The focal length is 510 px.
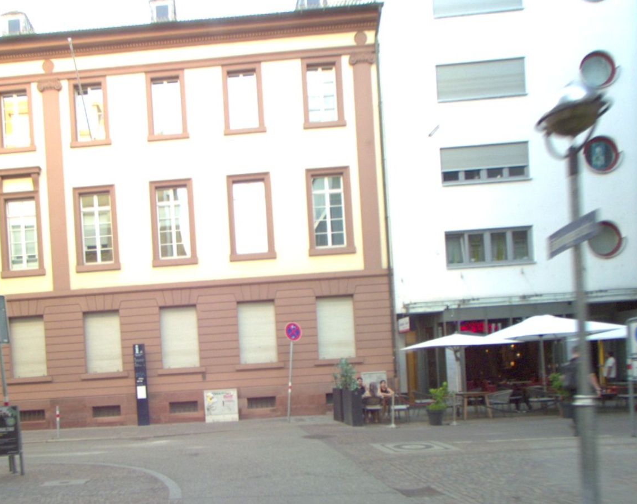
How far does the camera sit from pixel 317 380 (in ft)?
57.3

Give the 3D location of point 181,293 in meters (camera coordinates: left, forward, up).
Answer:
(4.75, 17.28, -1.29)

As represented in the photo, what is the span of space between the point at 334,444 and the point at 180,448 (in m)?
3.62

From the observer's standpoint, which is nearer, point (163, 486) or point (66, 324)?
point (163, 486)

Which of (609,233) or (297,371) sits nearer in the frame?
(297,371)

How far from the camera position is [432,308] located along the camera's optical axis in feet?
61.6

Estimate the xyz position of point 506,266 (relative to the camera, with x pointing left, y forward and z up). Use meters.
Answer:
(-6.03, 19.45, -0.68)

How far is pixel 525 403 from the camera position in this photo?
16.7 meters

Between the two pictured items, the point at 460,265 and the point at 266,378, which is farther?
the point at 460,265

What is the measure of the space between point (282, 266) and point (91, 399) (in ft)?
26.6

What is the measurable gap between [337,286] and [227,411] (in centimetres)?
568

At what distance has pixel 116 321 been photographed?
55.3 feet

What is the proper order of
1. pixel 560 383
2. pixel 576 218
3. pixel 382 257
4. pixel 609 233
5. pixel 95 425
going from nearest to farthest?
pixel 576 218 → pixel 560 383 → pixel 95 425 → pixel 382 257 → pixel 609 233

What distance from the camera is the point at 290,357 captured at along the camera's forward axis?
17.5 metres

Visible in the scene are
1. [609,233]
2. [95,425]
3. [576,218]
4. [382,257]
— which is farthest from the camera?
[609,233]

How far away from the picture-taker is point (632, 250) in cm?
2041

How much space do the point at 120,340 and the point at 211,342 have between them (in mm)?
3263

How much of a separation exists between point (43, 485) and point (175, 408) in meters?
9.33

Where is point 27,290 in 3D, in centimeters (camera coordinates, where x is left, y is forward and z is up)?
(1011, 1631, -104)

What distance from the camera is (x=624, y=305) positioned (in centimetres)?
2138

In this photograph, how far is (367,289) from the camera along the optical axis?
18.5m

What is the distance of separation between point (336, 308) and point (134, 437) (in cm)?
824

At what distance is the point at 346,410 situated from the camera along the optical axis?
1421cm
